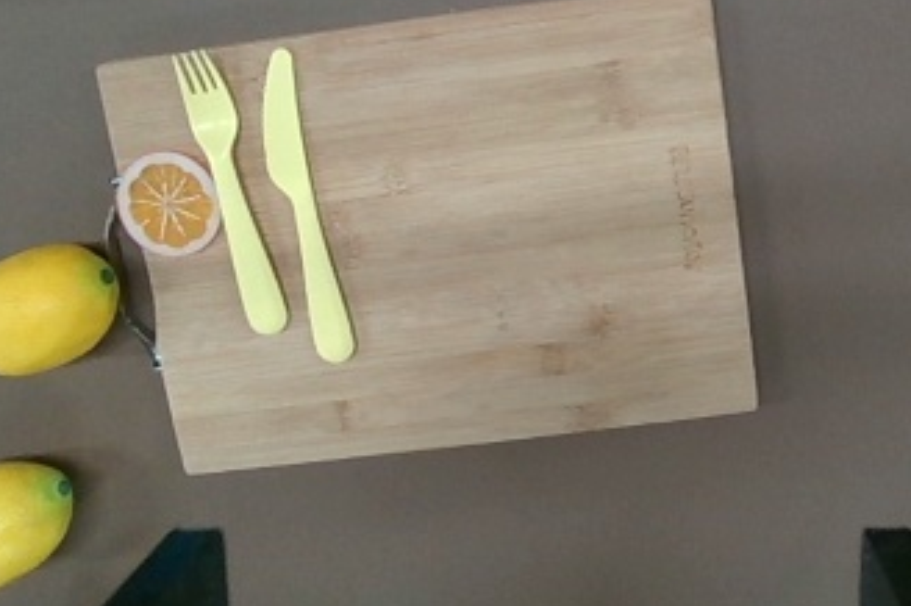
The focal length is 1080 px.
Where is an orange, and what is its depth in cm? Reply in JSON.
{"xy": [170, 215], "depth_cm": 57.9}
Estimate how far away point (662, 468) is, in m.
0.618
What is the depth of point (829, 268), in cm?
59.6
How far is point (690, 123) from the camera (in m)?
0.571
